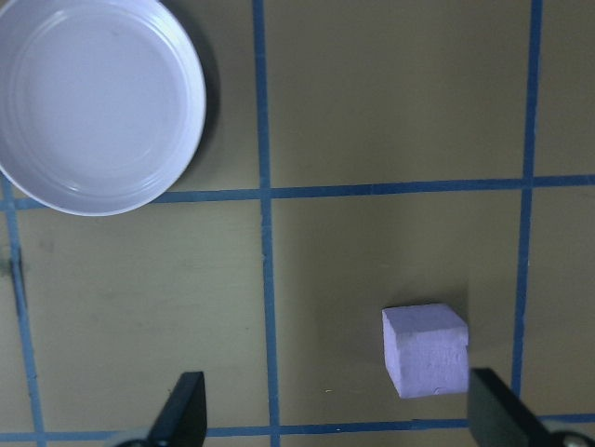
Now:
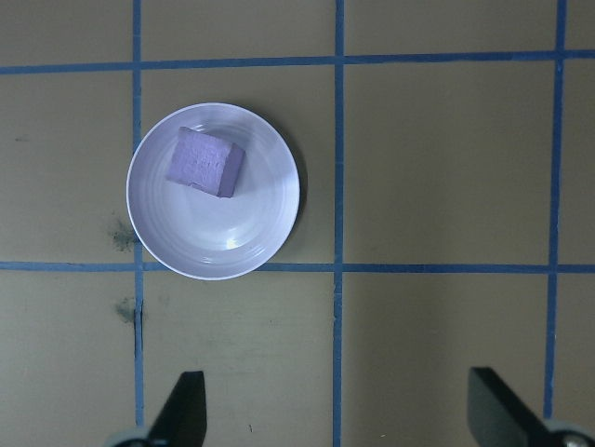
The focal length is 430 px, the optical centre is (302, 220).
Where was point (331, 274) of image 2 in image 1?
[257, 202]
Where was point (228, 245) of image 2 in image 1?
[121, 171]
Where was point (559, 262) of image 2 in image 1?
[535, 173]
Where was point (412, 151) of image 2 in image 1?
[353, 37]
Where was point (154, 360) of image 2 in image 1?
[43, 320]
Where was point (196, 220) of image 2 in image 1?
[77, 139]
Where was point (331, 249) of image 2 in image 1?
[255, 170]
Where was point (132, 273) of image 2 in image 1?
[2, 213]
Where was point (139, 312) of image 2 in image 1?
[17, 262]
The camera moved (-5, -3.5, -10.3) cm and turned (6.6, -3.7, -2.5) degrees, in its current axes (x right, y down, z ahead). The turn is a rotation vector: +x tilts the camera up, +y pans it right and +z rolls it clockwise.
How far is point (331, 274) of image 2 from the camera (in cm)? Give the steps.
In image 1: (257, 202)
Lens distortion: small
With the camera's turn undone = (257, 202) rotated by (-6.6, 3.7, 2.5) degrees = (285, 250)
Shift in x = 285 - 331 = -46 px
Pixels from centre = 285 - 302 = -17 px
Depth = (focal length * move right - pixels from centre * move ahead) / shift = (430 * (-5) - (-17) * (-10.3)) / (-46) = (-2150 - 175.1) / (-46) = -2325.1 / (-46) = 50.5 cm
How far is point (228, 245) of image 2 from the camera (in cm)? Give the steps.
In image 1: (121, 171)
Lens distortion: small
With the camera's turn undone = (121, 171) rotated by (-6.6, 3.7, 2.5) degrees = (155, 214)
Shift in x = 155 - 228 = -73 px
Pixels from centre = 155 - 302 = -147 px
Depth = (focal length * move right - pixels from centre * move ahead) / shift = (430 * (-5) - (-147) * (-10.3)) / (-73) = (-2150 - 1514.1) / (-73) = -3664.1 / (-73) = 50.2 cm
